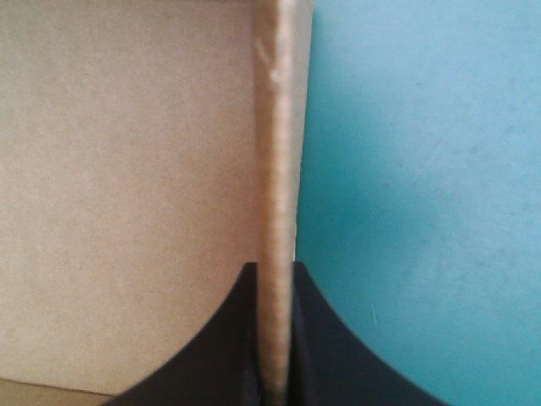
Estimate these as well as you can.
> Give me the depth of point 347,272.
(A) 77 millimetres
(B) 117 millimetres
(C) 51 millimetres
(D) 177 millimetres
(D)
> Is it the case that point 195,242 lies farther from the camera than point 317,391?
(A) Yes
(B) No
(A)
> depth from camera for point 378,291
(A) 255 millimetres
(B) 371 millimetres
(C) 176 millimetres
(C)
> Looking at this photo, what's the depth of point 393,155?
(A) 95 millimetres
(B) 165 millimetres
(B)
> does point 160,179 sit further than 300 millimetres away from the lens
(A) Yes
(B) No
(B)
